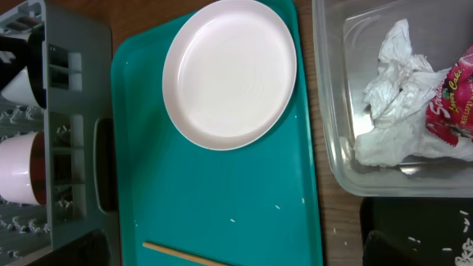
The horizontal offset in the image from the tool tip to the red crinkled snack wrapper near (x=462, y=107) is 172 millimeters to the right.
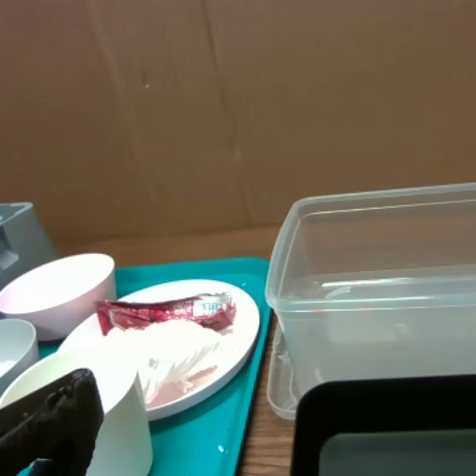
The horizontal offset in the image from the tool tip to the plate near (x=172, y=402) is 99 millimeters to the left.
